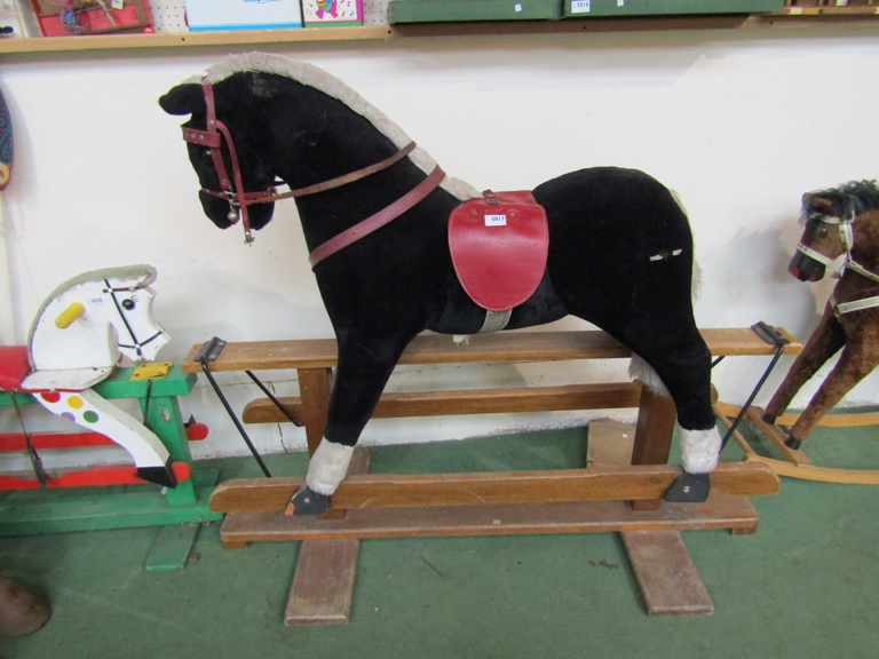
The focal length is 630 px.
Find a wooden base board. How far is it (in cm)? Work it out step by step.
Location: (490, 523)
Edges: (220, 532), (755, 514)
Apparent size = √((755 - 220)² + (532 - 514)²) = 535 px
Physical size ≈ 124.1 cm
Depth = focal length · physical size / apparent size = 630 · 124.1 / 535 = 146.1 cm
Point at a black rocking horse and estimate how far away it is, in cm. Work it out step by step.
Location: (416, 260)
Edges: (159, 100), (709, 365)
Apparent size = √((709 - 159)² + (365 - 100)²) = 611 px
Physical size ≈ 109.2 cm
Depth = focal length · physical size / apparent size = 630 · 109.2 / 611 = 112.6 cm
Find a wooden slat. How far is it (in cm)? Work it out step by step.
Location: (470, 350)
Edges: (182, 364), (796, 341)
Apparent size = √((796 - 182)² + (364 - 341)²) = 614 px
Physical size ≈ 131.5 cm
Depth = focal length · physical size / apparent size = 630 · 131.5 / 614 = 134.9 cm
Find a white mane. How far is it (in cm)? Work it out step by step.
Location: (339, 94)
Edges: (229, 55), (481, 195)
Apparent size = √((481 - 229)² + (195 - 55)²) = 288 px
Physical size ≈ 47.0 cm
Depth = focal length · physical size / apparent size = 630 · 47.0 / 288 = 102.8 cm
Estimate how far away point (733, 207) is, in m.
1.607
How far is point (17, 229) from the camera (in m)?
1.491
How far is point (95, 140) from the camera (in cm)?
142.9
